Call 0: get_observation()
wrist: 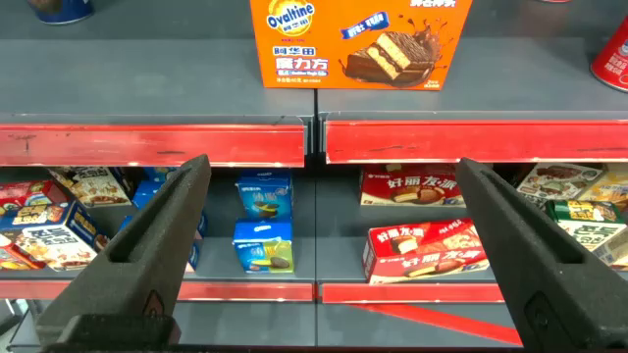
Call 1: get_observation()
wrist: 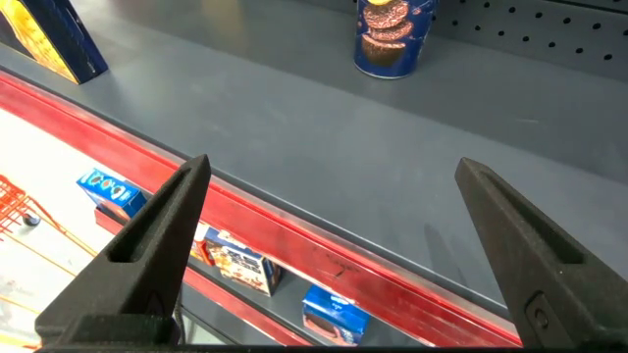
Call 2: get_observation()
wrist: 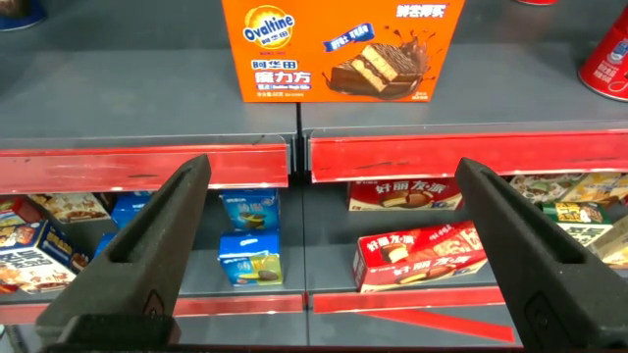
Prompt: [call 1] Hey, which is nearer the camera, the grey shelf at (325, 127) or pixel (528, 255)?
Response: pixel (528, 255)

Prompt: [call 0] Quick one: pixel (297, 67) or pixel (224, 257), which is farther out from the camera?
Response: pixel (224, 257)

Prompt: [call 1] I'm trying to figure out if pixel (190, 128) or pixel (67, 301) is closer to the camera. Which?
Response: pixel (67, 301)

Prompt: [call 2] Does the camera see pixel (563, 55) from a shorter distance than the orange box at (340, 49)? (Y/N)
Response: N

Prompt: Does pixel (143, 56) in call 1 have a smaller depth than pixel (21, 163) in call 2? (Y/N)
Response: N

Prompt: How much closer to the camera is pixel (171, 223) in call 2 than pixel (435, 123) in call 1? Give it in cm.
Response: 21.3

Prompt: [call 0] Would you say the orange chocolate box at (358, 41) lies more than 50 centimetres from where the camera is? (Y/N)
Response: N

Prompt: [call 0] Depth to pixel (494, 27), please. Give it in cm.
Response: 38.6

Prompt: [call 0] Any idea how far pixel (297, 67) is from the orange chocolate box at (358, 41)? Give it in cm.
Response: 6.1

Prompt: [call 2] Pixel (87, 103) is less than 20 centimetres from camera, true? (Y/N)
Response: N

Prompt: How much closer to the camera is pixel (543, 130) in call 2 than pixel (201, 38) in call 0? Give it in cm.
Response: 8.0

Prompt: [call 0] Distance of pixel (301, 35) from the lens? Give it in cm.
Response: 28.3

